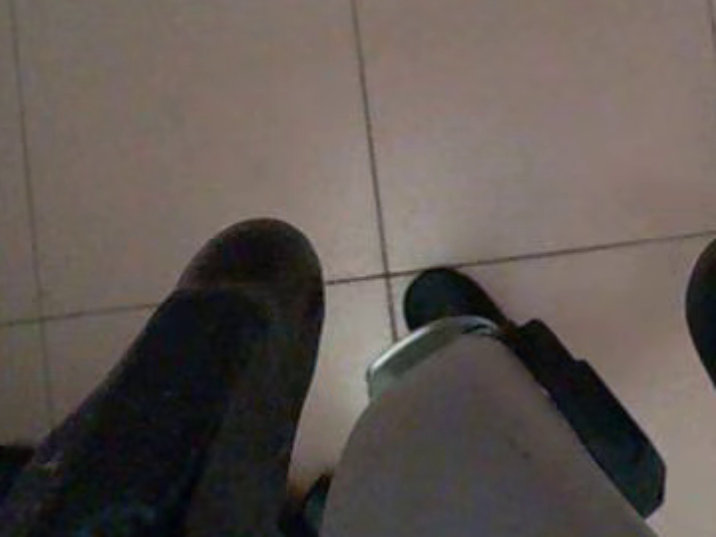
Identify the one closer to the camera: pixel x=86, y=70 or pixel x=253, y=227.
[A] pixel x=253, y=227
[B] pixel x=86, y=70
A

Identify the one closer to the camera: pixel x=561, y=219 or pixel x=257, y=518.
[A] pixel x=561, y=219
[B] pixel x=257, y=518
B

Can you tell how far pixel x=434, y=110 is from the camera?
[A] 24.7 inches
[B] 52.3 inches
A

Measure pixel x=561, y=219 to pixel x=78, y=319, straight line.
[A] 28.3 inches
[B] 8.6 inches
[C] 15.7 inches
C

